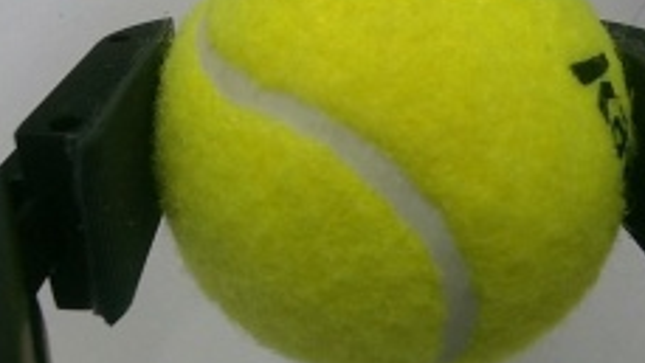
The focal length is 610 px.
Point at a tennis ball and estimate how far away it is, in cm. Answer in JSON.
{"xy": [395, 108], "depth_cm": 7.2}
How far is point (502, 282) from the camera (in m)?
0.077
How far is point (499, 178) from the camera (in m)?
0.073
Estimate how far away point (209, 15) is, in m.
0.085
